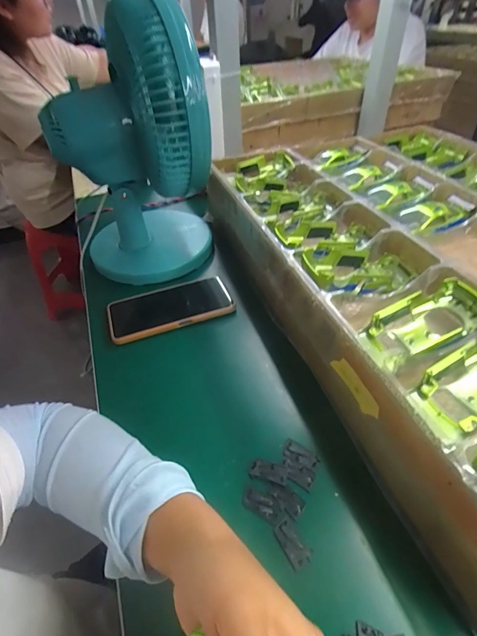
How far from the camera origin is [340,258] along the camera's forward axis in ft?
1.345

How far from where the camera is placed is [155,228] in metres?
0.604

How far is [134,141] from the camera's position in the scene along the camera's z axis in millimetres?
428

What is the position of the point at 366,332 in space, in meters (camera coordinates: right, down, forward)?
(0.126, 0.014, 0.351)

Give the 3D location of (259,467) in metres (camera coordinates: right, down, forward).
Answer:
(0.020, 0.137, 0.326)

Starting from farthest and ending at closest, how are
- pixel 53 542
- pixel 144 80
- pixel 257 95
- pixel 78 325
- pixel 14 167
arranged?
pixel 78 325, pixel 14 167, pixel 257 95, pixel 53 542, pixel 144 80

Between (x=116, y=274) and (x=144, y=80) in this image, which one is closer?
(x=144, y=80)

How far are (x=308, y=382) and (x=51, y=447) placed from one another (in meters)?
0.486

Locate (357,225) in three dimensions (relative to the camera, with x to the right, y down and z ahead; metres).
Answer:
(0.159, -0.124, 0.477)

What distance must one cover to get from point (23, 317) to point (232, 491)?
5.271 feet

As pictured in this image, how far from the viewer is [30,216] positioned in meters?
1.185

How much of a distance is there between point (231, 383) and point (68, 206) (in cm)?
103.3

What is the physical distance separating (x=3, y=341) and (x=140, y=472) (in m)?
1.671

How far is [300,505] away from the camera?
0.990 ft

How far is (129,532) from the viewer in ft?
0.748

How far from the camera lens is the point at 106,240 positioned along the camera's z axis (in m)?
0.578

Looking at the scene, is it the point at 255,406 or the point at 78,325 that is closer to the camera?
the point at 255,406

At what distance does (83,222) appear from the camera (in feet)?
2.214

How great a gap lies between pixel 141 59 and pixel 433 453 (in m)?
0.444

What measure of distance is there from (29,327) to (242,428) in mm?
1525

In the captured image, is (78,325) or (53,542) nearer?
(53,542)

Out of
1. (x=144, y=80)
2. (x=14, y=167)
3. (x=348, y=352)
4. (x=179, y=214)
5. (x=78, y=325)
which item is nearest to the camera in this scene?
(x=348, y=352)

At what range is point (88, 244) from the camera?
1.813 ft
